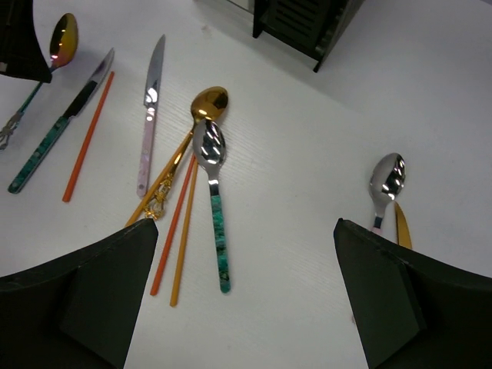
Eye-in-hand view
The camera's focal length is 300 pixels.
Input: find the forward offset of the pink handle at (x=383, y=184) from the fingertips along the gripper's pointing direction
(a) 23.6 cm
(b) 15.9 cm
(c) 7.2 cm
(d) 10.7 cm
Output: b
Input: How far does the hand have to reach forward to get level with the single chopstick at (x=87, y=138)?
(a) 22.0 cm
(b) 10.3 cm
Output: a
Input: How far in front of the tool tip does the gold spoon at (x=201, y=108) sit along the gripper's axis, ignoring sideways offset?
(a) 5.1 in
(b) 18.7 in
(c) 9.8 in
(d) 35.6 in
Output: c
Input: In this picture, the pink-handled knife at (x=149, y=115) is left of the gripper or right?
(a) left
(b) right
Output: a
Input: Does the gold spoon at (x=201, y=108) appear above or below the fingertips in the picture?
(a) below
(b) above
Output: b
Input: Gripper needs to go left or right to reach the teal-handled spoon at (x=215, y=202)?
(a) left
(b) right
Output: a
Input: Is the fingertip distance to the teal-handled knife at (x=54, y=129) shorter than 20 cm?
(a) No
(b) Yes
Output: a
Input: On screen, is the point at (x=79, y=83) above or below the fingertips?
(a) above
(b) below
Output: a
